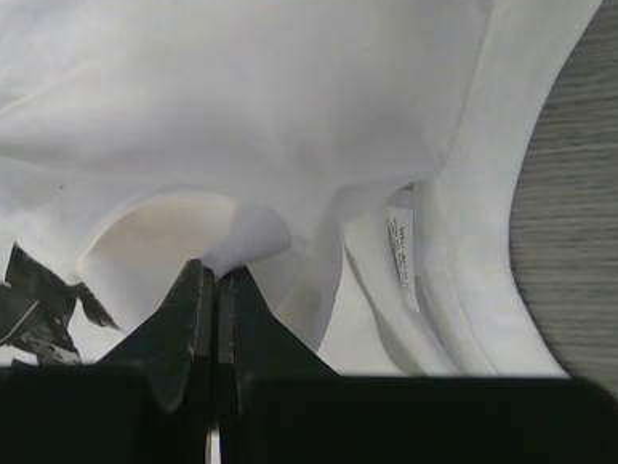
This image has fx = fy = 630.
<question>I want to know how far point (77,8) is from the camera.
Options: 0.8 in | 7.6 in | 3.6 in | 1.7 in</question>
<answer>7.6 in</answer>
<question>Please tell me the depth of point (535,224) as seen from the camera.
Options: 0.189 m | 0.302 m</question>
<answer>0.189 m</answer>
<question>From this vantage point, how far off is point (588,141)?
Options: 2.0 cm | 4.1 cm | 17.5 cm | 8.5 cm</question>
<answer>17.5 cm</answer>
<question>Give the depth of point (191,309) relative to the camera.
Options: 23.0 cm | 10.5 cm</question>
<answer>10.5 cm</answer>
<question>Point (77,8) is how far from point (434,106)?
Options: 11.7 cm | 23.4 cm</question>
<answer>11.7 cm</answer>
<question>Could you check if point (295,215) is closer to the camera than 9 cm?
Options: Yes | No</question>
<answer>No</answer>
